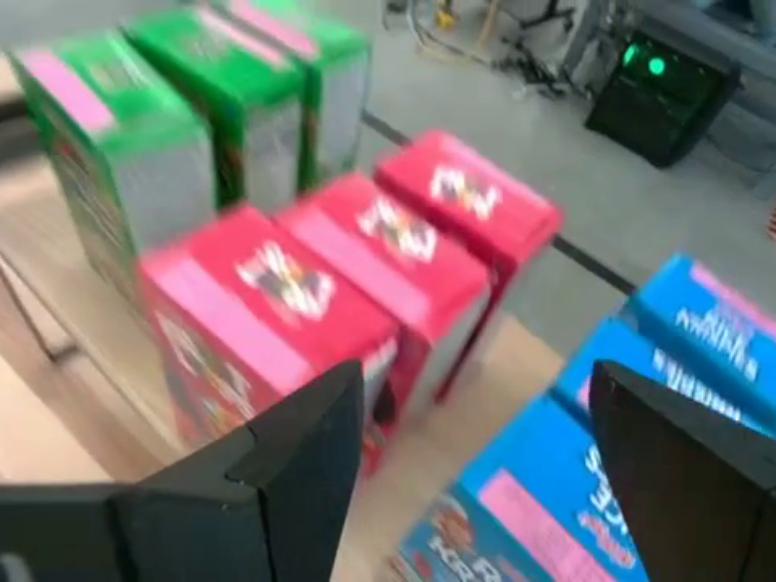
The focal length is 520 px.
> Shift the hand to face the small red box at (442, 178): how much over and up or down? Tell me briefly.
Move the gripper 0.7 centimetres left and 2.5 centimetres up.
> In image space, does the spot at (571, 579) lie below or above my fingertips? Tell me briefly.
In the photo, the spot at (571, 579) is below the fingertips.
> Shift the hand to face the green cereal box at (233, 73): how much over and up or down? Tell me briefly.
Move the gripper 9.7 centimetres left and 6.6 centimetres up.
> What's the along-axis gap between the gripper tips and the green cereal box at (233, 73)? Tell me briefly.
It's 14.7 centimetres.
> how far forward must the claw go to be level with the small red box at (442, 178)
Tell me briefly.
12.0 centimetres in the pointing direction.
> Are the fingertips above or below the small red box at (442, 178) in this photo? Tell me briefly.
The fingertips appear below the small red box at (442, 178) in the photo.
